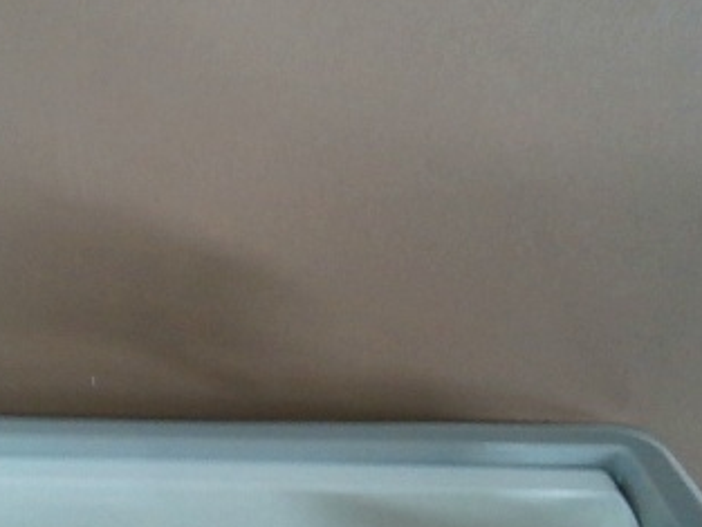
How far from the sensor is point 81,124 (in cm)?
23.5

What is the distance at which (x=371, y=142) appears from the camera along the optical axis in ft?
0.797

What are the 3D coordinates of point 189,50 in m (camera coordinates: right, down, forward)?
(-0.043, -0.056, 0.229)

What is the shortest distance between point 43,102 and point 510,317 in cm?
14.8

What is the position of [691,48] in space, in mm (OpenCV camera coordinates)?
(85, -54, 239)

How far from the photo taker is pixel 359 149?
243 mm

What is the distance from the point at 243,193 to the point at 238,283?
0.028 meters

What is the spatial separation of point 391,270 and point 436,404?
4.9cm

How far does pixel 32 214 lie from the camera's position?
244mm

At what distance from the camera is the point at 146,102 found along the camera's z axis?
0.767 feet

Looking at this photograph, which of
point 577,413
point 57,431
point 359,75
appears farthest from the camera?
point 577,413

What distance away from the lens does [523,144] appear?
0.807 ft

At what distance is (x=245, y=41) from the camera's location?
230mm

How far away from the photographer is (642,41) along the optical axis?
0.779 ft

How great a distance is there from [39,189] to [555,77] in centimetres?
14.3

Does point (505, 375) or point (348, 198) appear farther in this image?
point (505, 375)

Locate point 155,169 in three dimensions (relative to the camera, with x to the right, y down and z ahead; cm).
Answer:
(-5.5, -2.6, 24.2)

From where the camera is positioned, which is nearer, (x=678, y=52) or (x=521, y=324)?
(x=678, y=52)

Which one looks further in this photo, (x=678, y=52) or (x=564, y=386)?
(x=564, y=386)

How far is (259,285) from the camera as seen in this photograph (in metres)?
0.258

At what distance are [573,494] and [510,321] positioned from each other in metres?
0.055

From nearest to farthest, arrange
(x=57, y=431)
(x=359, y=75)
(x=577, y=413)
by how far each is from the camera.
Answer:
(x=359, y=75) → (x=57, y=431) → (x=577, y=413)

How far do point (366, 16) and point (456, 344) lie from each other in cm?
10.0
